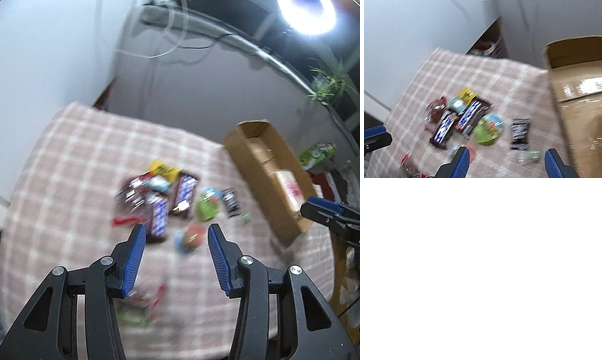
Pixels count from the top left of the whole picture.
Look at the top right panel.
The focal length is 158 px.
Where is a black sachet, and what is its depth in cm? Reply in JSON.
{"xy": [519, 133], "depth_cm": 24.5}
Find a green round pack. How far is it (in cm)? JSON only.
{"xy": [488, 129], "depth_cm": 25.0}
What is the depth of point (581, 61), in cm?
28.2
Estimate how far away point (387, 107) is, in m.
0.361
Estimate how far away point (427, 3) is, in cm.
34.4
